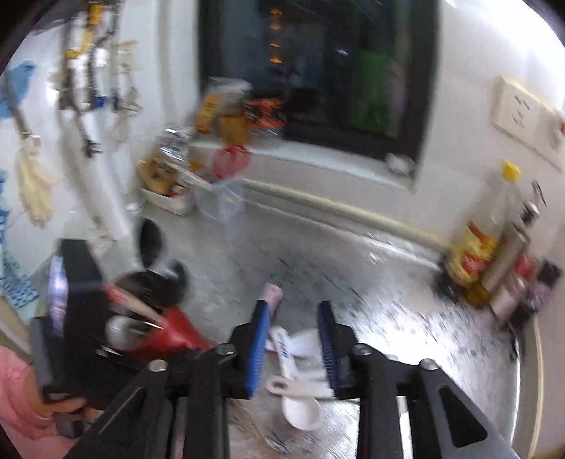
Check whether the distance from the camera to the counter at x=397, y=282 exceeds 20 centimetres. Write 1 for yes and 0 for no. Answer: 1
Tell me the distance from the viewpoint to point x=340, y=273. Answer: 35.9 centimetres
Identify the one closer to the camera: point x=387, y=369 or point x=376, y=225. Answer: point x=387, y=369
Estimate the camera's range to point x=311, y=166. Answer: 42.2 centimetres
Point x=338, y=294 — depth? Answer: 32.7 centimetres
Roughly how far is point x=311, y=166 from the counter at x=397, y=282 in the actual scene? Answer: 26.5 centimetres
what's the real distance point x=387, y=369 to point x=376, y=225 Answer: 37.5 centimetres
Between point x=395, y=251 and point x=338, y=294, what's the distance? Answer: 15.9 centimetres
